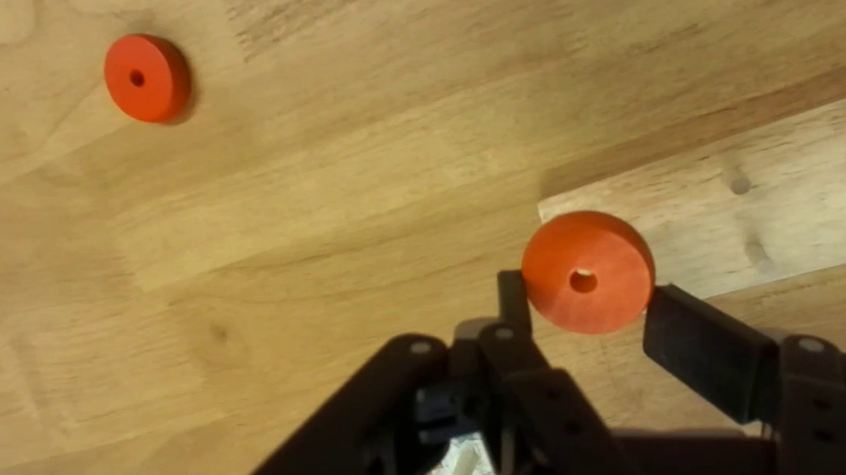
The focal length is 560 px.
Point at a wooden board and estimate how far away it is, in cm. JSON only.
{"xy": [748, 210], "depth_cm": 19.3}
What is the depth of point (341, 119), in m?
0.234
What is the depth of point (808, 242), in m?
0.191
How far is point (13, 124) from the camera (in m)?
0.278
